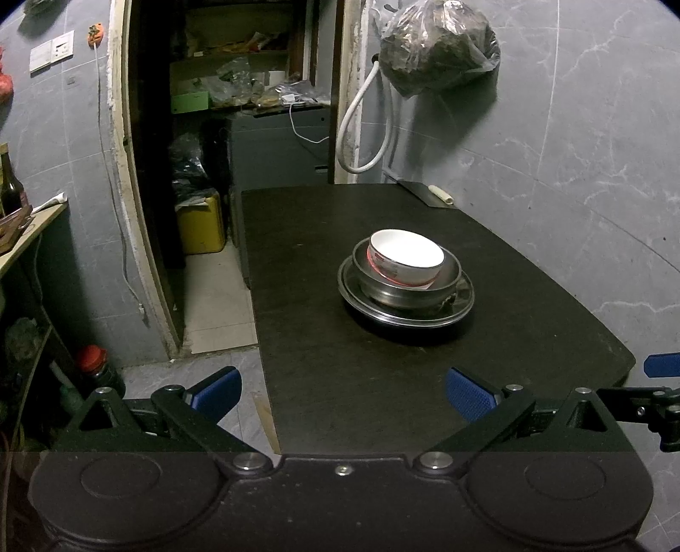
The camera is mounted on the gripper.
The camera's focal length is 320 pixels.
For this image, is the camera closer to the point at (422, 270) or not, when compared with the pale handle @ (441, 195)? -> Yes
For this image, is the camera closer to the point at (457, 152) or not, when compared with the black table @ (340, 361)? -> No
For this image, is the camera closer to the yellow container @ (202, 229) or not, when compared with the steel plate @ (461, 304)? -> No
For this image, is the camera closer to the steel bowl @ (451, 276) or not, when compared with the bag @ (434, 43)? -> Yes
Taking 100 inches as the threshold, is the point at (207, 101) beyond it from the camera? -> No
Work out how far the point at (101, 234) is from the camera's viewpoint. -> 0.789 meters
